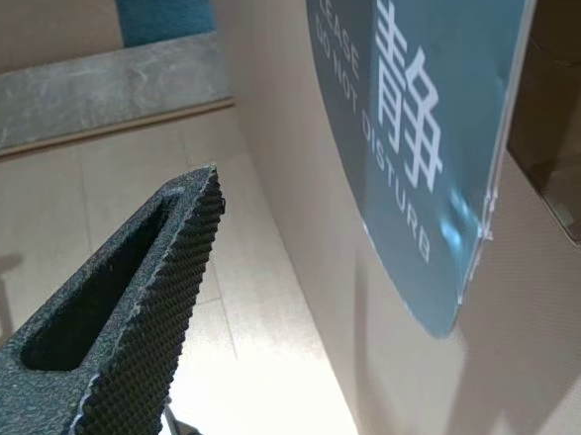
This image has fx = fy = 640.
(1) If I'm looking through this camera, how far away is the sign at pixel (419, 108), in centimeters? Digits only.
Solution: 9.8
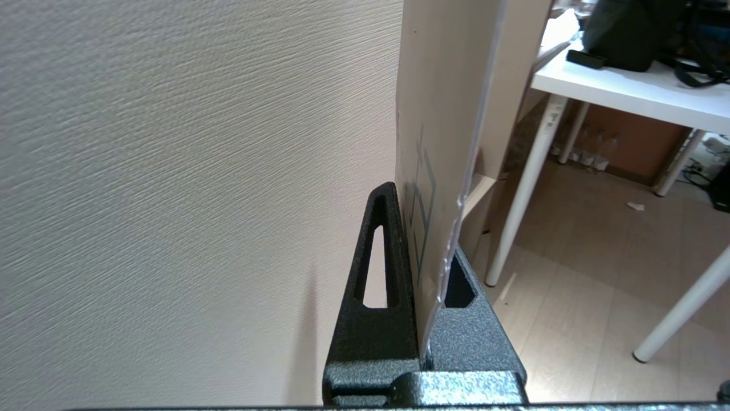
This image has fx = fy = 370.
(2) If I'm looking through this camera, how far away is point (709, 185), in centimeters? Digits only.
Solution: 171.0
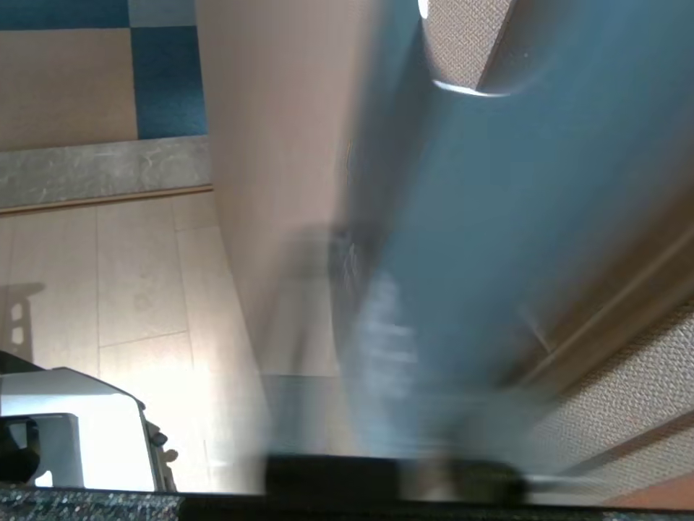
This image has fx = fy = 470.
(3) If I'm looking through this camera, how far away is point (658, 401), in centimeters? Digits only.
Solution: 11.9
